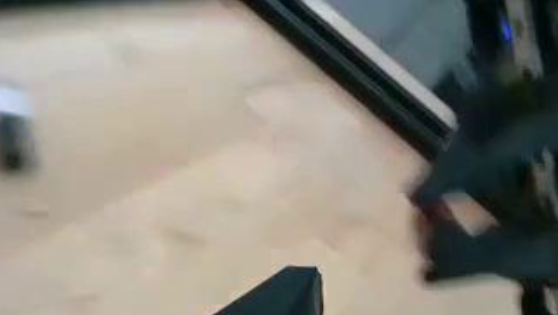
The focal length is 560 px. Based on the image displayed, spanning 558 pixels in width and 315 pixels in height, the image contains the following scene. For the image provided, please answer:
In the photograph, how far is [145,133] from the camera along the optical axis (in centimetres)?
39.5

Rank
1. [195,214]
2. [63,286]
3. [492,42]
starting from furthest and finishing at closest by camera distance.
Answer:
[195,214], [63,286], [492,42]

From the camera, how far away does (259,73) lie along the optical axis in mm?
535

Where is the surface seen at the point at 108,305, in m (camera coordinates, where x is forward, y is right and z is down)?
(0.287, -0.080, 0.071)

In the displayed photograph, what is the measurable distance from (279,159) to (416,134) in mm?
199

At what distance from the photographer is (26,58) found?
393mm

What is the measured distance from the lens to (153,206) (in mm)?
350

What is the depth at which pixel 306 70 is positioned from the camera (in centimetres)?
59.3

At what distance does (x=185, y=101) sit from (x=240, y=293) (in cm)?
16.9

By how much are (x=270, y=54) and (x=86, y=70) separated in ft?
0.673

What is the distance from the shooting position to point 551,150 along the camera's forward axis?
0.220m

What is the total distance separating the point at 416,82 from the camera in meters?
0.722

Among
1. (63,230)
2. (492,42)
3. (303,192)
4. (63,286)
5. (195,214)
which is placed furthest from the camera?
(303,192)

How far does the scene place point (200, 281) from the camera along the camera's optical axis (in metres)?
0.324

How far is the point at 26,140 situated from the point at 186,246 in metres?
0.101

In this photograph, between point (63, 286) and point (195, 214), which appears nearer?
point (63, 286)

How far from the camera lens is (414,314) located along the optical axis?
38.7 centimetres

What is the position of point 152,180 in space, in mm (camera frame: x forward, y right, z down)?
(365, -75, 14)

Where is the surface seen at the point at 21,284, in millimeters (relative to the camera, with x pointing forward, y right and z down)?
(275, -113, 57)

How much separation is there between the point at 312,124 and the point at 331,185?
0.078m

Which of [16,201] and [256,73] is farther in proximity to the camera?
[256,73]

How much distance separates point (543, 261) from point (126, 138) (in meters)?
0.265

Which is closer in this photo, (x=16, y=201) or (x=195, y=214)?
(x=16, y=201)
